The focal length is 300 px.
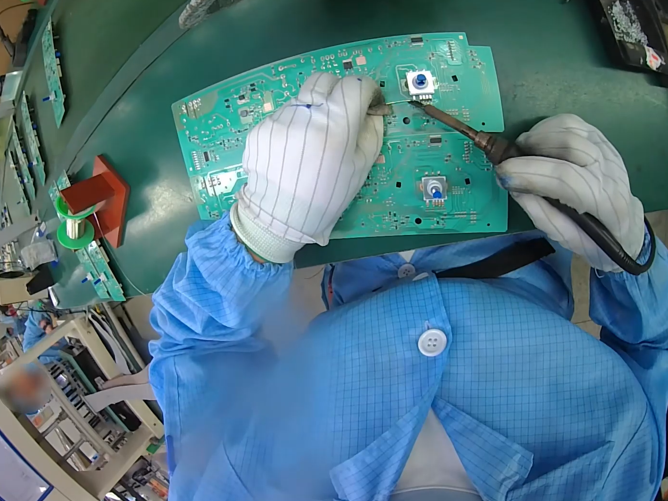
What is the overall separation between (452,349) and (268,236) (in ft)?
0.483

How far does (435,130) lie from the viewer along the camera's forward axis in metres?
0.206

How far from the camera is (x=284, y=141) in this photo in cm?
17.3

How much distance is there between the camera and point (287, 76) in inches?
8.37

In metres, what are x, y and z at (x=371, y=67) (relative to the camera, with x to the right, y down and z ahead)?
(0.031, -0.141, 0.196)

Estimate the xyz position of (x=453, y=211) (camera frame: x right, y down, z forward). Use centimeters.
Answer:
(9.7, -3.3, 22.7)

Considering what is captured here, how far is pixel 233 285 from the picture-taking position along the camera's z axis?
0.204m

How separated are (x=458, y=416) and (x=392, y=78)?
0.241 meters

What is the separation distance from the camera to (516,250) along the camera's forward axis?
28.9 centimetres

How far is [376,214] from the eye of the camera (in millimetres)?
245

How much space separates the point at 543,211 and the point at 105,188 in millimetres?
532

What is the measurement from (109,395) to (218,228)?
1.072 metres

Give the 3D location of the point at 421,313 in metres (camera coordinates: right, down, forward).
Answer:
(0.064, 0.045, 0.205)

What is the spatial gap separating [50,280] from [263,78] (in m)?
1.141

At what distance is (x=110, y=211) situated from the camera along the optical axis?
38.0cm

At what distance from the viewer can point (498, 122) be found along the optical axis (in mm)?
188

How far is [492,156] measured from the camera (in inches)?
6.57

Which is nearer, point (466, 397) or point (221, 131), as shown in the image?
point (466, 397)

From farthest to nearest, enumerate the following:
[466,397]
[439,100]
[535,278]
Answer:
[535,278] → [439,100] → [466,397]

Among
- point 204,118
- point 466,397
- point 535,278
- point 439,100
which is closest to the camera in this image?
point 466,397

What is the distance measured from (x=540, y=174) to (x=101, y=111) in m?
0.528

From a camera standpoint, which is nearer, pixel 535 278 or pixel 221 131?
pixel 221 131

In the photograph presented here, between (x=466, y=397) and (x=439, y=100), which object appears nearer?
(x=466, y=397)
